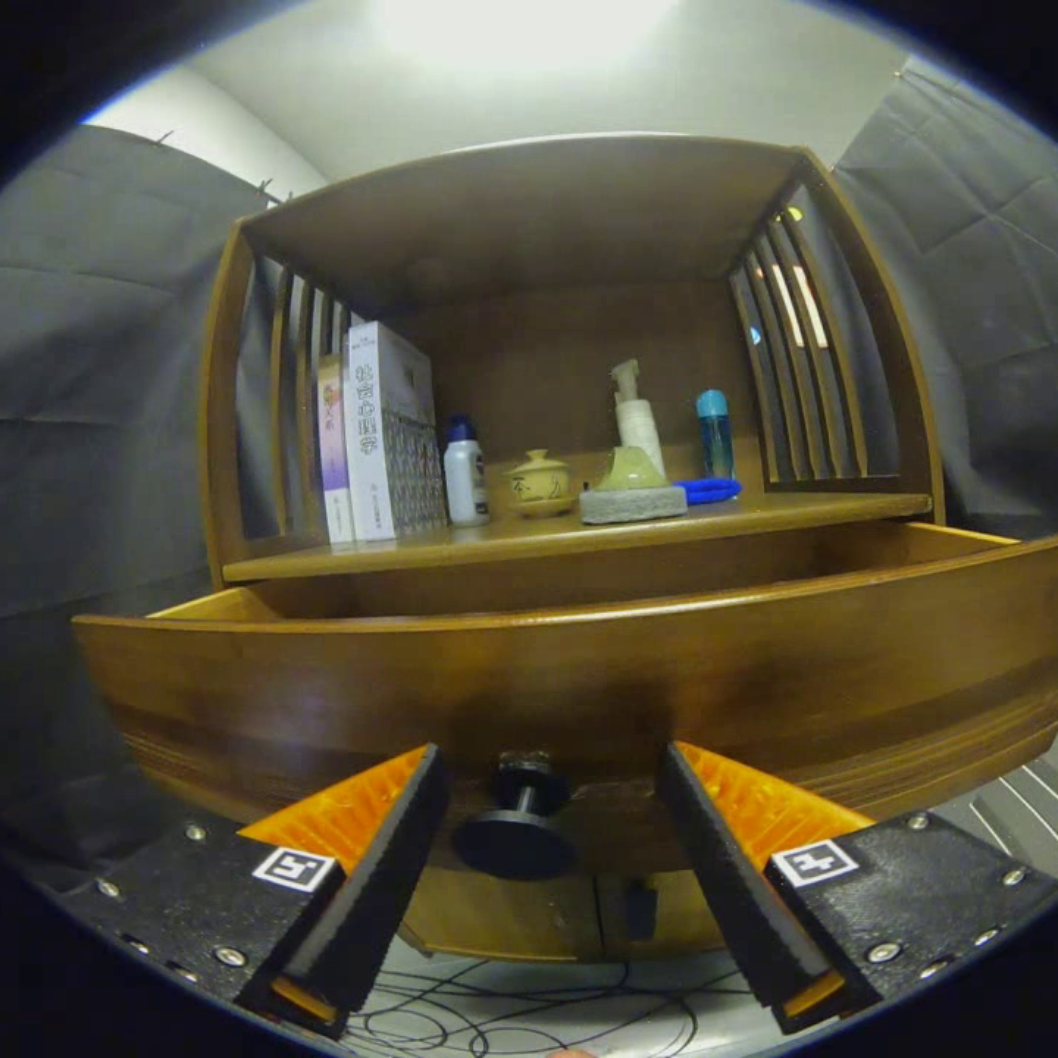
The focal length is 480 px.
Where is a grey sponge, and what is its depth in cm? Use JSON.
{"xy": [612, 504], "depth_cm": 31.1}
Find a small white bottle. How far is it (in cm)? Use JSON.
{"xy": [468, 509], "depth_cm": 50.4}
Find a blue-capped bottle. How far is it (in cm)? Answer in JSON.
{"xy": [716, 428], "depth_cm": 50.8}
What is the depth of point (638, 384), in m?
0.596
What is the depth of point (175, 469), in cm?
75.5
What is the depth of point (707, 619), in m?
0.131
